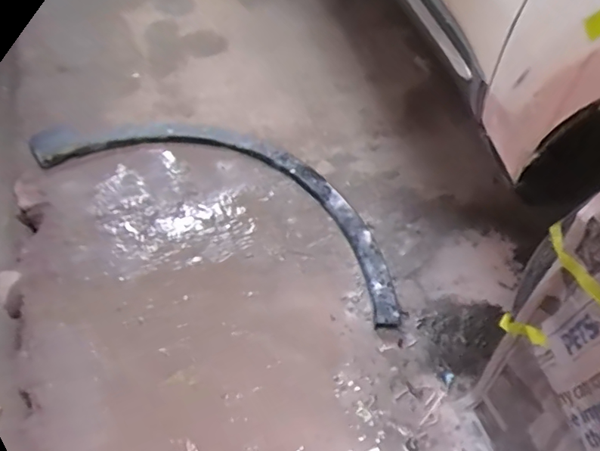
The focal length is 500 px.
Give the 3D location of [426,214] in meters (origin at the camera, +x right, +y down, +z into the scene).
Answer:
(0.254, -0.022, 0.999)

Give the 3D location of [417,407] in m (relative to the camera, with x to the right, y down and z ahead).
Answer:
(0.189, 0.293, 0.801)

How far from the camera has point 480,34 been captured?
587 millimetres

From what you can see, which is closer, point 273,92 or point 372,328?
point 372,328

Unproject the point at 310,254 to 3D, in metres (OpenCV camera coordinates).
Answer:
(0.021, 0.055, 0.947)

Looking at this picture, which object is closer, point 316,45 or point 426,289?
point 426,289

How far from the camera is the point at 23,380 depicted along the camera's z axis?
2.665 ft

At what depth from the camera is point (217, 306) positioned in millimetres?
871

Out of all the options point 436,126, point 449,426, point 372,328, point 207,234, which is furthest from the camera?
point 436,126

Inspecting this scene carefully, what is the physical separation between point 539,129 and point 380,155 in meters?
0.578

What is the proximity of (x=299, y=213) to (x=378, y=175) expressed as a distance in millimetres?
192

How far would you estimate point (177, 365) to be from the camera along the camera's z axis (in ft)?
2.697

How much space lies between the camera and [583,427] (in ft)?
1.789

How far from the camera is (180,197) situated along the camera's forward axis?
1.006 meters

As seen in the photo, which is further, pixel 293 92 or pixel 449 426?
pixel 293 92

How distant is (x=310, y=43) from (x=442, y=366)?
87.9 centimetres

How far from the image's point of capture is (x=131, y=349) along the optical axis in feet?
2.764

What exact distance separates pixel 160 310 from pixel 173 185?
10.78 inches

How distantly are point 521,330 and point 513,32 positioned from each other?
0.365 meters

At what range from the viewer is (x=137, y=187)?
1.002 meters

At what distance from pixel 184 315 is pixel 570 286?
601 millimetres

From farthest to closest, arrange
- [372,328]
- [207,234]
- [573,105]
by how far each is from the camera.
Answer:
1. [207,234]
2. [372,328]
3. [573,105]

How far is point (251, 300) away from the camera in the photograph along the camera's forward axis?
88.2 cm
